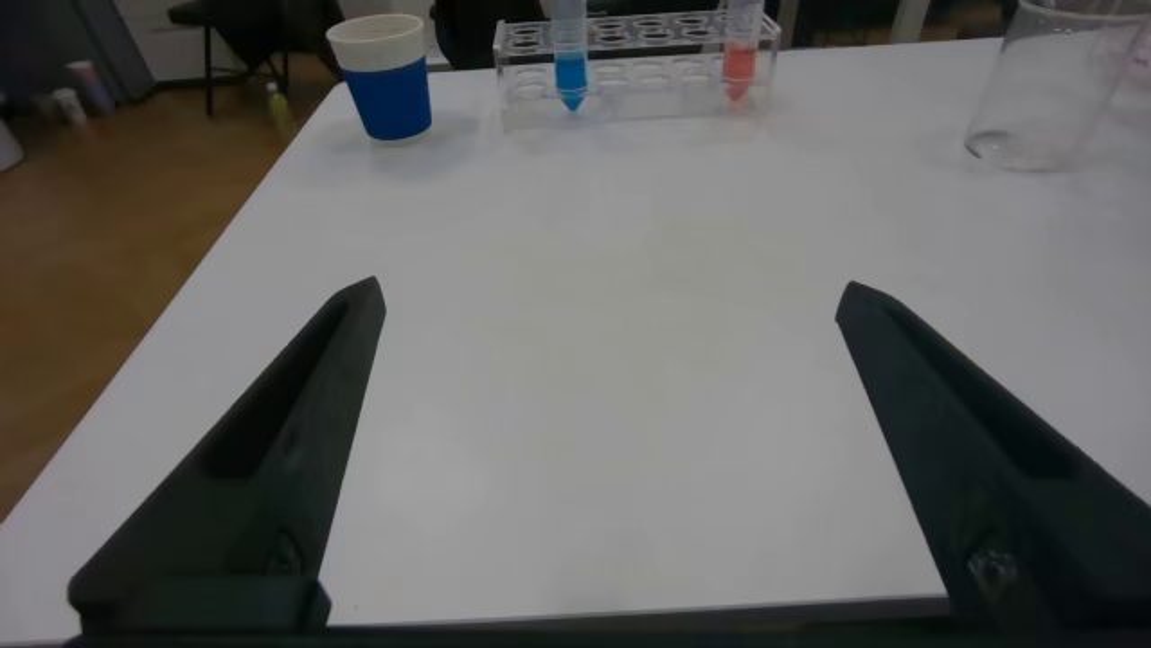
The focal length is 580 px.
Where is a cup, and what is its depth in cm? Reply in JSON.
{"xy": [378, 42], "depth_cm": 43.8}
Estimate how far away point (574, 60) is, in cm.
48.3
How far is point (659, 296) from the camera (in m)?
0.34
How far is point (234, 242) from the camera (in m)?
0.41
